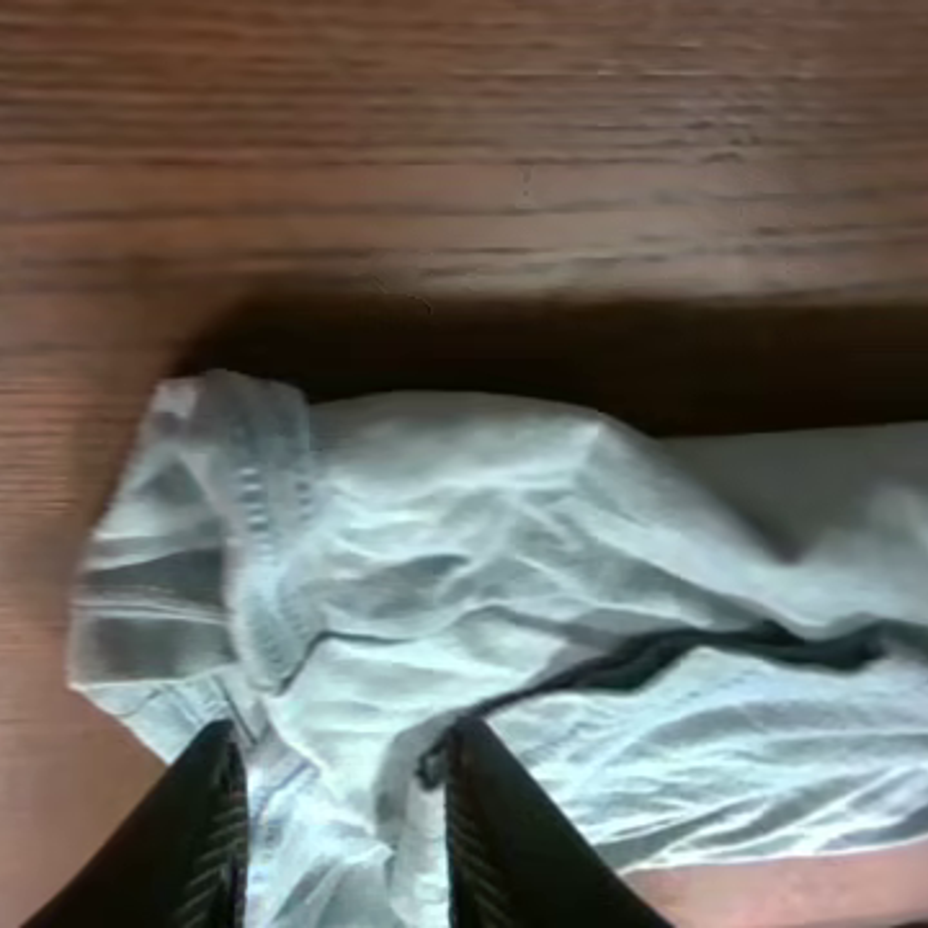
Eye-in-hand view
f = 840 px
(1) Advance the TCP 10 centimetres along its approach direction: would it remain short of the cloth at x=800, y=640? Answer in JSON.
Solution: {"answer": false}
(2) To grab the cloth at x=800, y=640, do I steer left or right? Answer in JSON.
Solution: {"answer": "right"}
